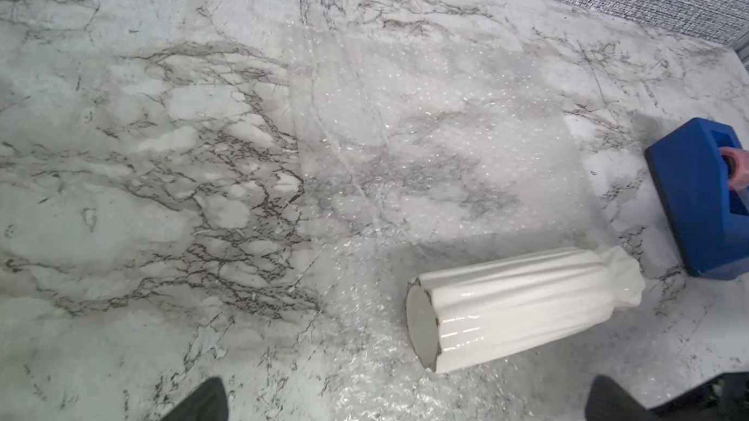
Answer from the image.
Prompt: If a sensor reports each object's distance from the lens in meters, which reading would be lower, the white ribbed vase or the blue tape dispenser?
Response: The white ribbed vase.

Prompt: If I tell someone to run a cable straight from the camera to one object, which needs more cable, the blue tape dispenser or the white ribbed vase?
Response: The blue tape dispenser.

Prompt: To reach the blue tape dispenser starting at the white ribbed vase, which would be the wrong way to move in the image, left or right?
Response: Left.

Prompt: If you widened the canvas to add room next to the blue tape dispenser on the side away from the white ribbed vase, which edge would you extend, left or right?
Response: Right.

